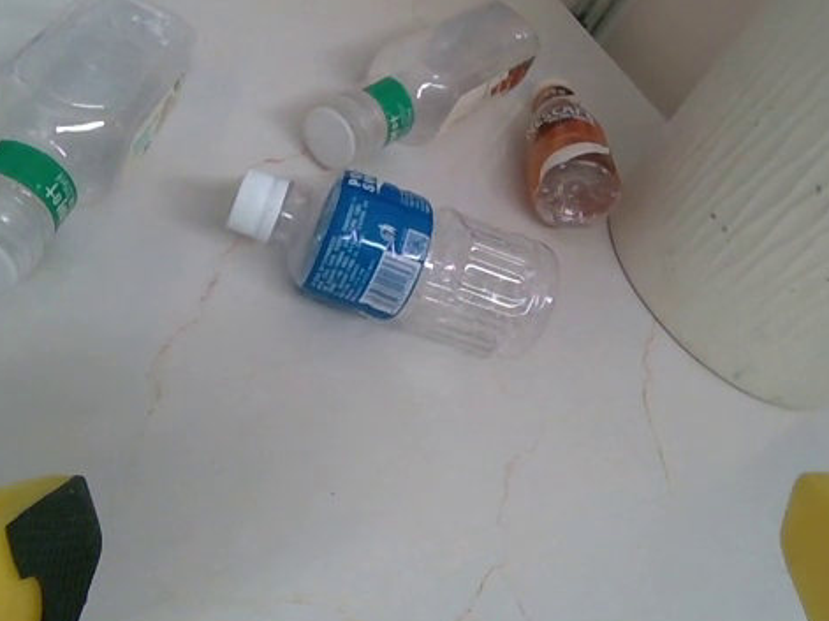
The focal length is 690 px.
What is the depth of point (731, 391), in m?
0.449
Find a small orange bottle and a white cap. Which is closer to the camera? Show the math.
Small orange bottle: at (572, 173), depth ≈ 44.1 cm
White cap: at (259, 199), depth ≈ 31.0 cm
Compare the depths: 31.0 < 44.1
Closer to the camera: white cap
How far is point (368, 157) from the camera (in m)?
0.403
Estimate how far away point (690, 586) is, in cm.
33.3
